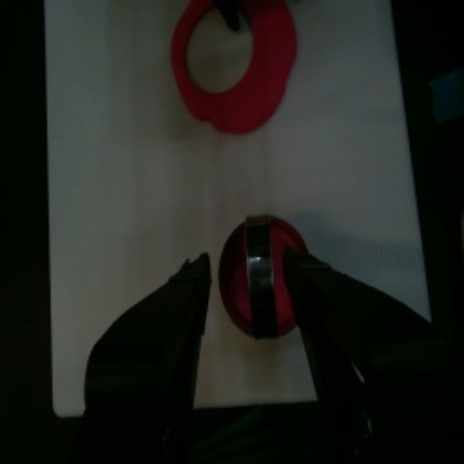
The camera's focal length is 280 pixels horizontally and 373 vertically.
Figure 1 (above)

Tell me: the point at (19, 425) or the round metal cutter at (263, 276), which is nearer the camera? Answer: the round metal cutter at (263, 276)
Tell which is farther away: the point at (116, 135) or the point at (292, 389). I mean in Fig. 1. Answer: the point at (116, 135)
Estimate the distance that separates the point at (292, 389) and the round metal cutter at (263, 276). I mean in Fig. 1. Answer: about 9.1cm
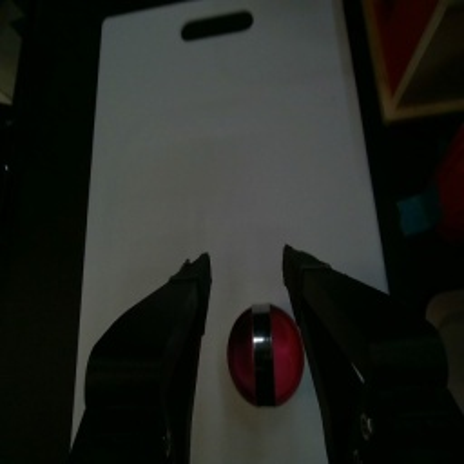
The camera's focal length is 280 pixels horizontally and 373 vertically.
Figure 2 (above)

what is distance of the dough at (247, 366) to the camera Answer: about 19.8cm
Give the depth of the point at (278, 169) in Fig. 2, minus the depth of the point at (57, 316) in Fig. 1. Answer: 5.2cm
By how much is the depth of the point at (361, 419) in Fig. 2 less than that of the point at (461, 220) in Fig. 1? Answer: 11.0cm
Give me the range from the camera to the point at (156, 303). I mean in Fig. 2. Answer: about 9.4cm
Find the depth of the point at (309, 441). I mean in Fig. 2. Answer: about 21.5cm
